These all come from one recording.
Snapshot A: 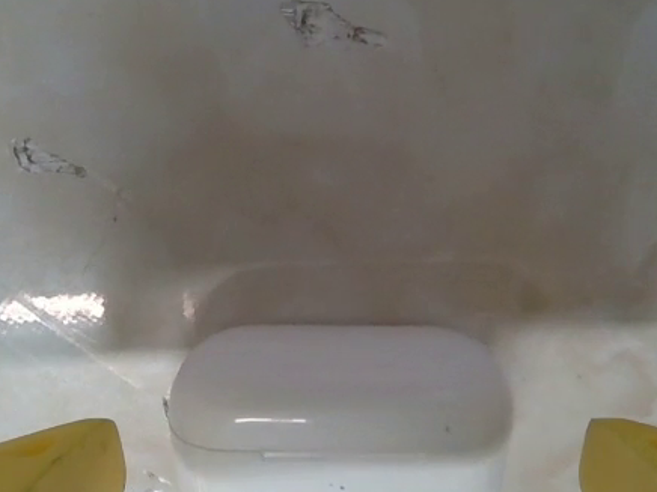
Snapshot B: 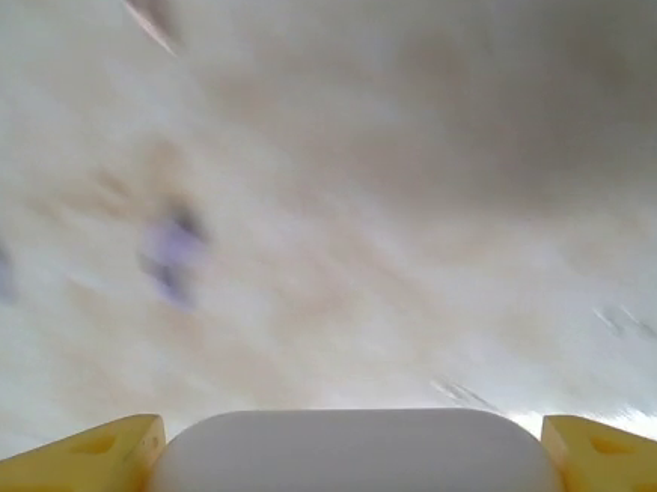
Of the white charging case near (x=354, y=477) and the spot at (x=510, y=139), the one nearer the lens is the white charging case near (x=354, y=477).
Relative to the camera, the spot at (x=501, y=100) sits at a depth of 0.159 m.
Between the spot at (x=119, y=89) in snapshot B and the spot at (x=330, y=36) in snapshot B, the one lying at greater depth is the spot at (x=119, y=89) in snapshot B.
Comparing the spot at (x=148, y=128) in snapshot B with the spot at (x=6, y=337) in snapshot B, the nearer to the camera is the spot at (x=148, y=128) in snapshot B.
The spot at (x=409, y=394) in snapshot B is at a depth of 0.189 m.
